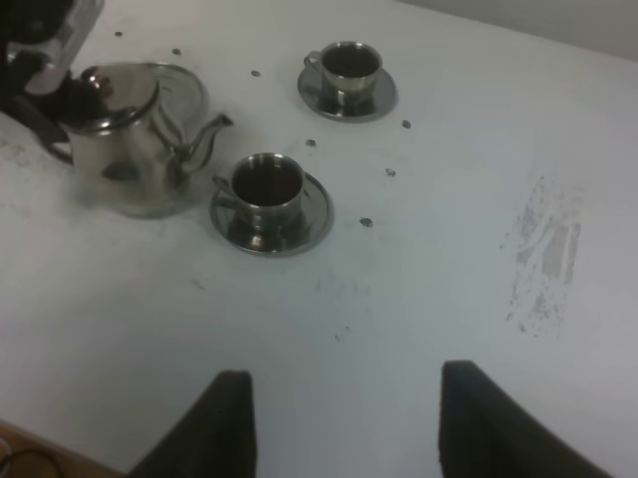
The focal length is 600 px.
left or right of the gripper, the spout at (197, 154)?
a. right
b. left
b
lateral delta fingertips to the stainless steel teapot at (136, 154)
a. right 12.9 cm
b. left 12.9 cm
b
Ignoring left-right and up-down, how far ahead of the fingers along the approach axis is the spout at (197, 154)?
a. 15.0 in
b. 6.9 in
a
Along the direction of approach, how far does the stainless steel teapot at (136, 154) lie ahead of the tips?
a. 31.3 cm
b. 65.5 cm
a
